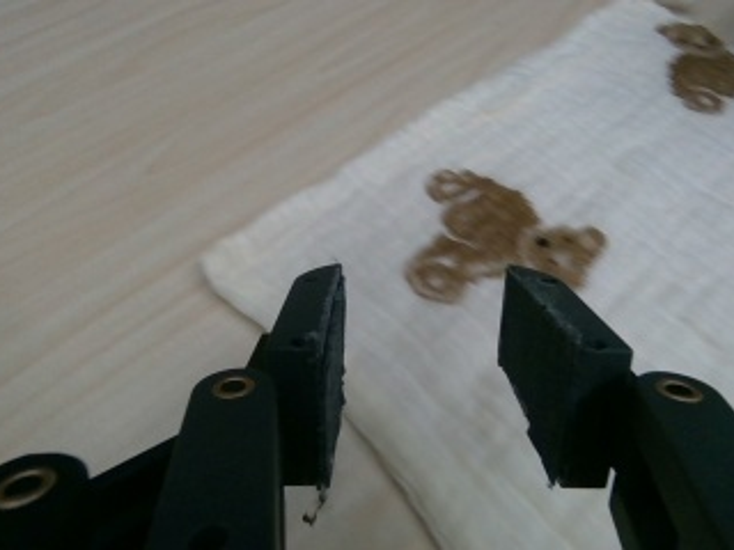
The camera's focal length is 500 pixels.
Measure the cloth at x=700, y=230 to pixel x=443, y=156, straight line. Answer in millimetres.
111 millimeters

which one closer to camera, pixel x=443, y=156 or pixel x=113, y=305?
pixel x=113, y=305

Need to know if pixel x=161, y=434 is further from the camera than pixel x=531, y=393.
yes

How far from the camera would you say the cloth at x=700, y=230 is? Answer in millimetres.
199 millimeters

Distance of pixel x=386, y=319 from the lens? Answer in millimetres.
179 millimeters

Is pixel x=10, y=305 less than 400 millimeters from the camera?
yes

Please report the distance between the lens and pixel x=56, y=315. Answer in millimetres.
182 millimeters

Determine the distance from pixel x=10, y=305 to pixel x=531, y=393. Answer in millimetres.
186 millimeters

